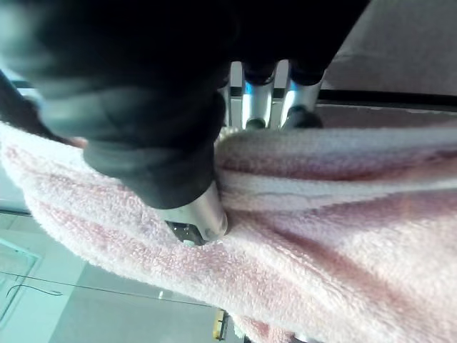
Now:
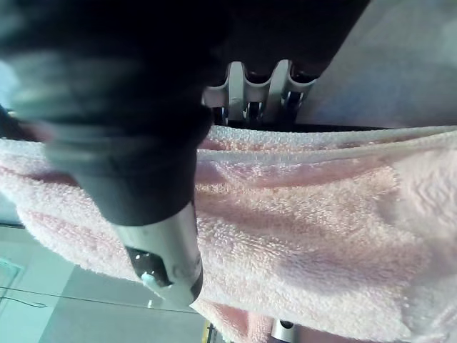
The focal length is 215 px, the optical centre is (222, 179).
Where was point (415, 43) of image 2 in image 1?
out of view
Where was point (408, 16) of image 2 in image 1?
out of view
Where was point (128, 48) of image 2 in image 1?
on the gripper
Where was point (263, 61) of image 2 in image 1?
on the gripper
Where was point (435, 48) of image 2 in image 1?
out of view
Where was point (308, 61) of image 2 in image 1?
on the gripper
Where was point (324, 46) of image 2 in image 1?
on the gripper
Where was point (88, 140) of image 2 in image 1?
on the gripper
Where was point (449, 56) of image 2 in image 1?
out of view
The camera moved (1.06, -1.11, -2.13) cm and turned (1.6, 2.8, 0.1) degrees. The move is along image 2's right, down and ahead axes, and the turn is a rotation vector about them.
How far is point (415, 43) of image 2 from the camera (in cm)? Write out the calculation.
In image 1: out of view, so can't triangulate
Estimated depth ≈ 10.8 cm
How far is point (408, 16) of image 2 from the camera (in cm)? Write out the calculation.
In image 1: out of view, so can't triangulate
Estimated depth ≈ 9.9 cm
